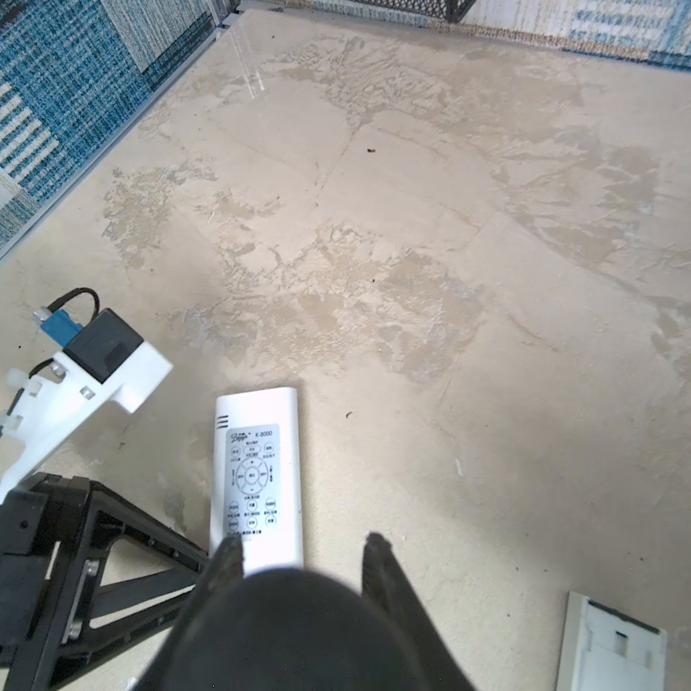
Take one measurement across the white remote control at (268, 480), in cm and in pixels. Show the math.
Actual size: about 5.5 cm
Edge pixels: (213, 482), (300, 479)
Size in the image = sqrt((300 - 213)^2 + (482 - 479)^2) = 87 px
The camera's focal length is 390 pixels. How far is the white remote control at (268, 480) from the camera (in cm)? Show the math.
Distance = focal length * actual size / size in the image = 390 * 5.5 / 87 = 24.7 cm
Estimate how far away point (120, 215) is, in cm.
38.7
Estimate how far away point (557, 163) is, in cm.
28.4
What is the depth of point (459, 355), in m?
0.245
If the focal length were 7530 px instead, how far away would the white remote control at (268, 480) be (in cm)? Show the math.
Distance = focal length * actual size / size in the image = 7530 * 5.5 / 87 = 476.0 cm
